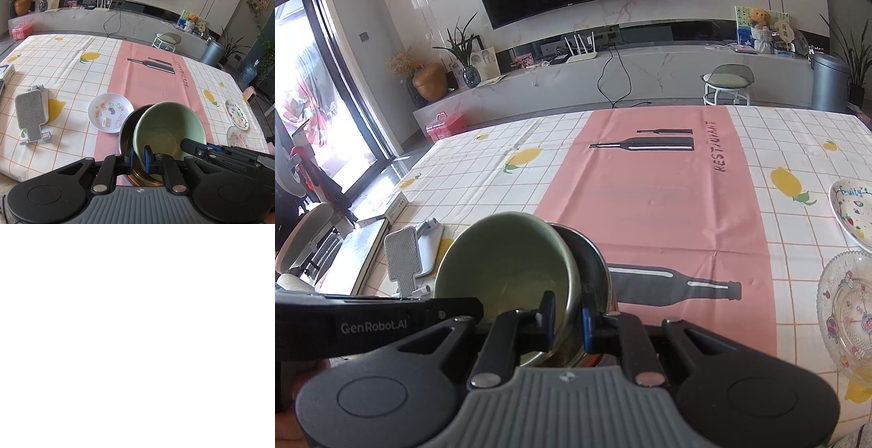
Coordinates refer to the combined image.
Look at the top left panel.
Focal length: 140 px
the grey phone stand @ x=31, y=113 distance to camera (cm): 19.6
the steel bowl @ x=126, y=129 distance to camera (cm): 16.5
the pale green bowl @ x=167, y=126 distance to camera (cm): 17.7
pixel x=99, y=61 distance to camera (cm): 40.2
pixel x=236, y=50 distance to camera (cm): 168.7
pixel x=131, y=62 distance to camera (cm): 43.8
